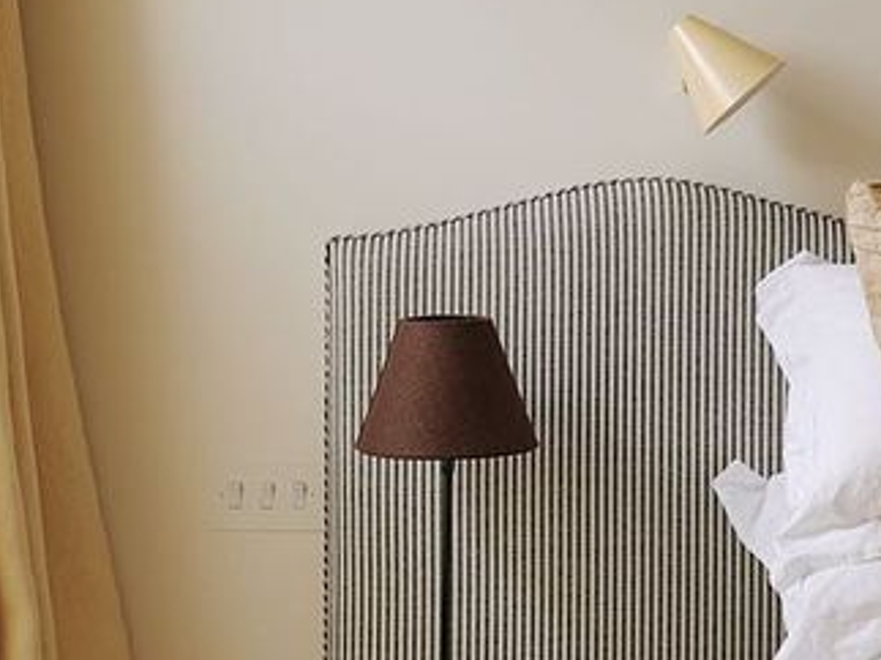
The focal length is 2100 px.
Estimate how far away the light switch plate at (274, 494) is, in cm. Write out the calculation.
Edge pixels: (213, 504), (322, 497)
True span ≈ 13.9 cm
Span in the image = √((322 - 213)² + (504 - 497)²) = 109 px
Depth = focal length × true span / span in the image = 2100 × 13.9 / 109 = 267.8 cm
